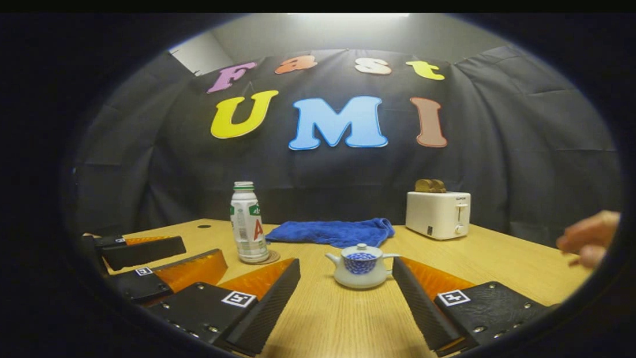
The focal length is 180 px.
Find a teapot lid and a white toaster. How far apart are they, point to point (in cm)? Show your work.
Teapot lid: pixel (360, 248), depth: about 24.9 cm
White toaster: pixel (438, 211), depth: about 39.7 cm
Gap in the image plane: about 23.9 cm
Depth gap = 39.7 - 24.9 = 14.8 cm
Straight-line distance = sqrt(gap in the image plane^2 + depth gap^2) = sqrt(23.9^2 + 14.8^2) = 28.1 cm
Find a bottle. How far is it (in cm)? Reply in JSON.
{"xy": [253, 252], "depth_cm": 29.1}
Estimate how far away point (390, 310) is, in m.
0.167
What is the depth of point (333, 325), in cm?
14.7
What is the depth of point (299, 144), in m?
0.570
